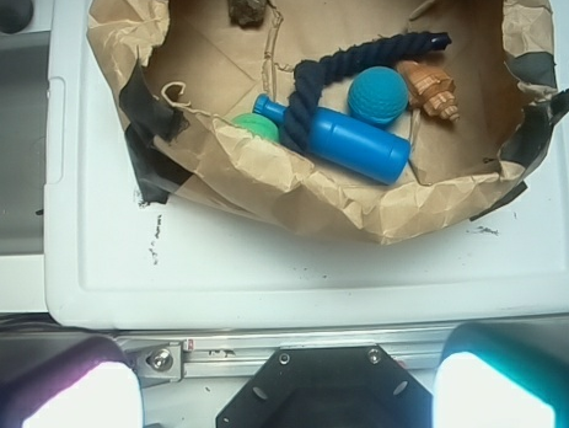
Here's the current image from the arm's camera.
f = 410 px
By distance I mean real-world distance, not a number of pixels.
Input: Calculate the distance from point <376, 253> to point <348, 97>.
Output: ~11.5 cm
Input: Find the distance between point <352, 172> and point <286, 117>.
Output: ~6.1 cm
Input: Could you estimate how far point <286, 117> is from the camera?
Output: ~27.3 cm
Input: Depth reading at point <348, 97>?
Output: ~29.0 cm
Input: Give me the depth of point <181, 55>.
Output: ~30.0 cm
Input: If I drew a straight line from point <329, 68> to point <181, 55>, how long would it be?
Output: ~11.1 cm
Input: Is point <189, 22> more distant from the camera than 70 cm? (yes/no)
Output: no
